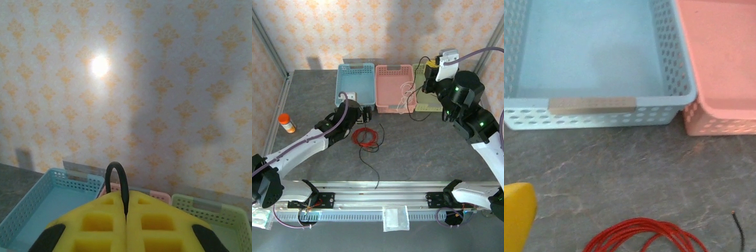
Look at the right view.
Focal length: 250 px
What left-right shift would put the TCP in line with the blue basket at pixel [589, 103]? 5.9 centimeters left
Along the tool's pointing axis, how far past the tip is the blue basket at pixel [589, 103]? 13.8 centimeters
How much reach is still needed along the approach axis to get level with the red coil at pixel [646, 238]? 10.2 centimeters
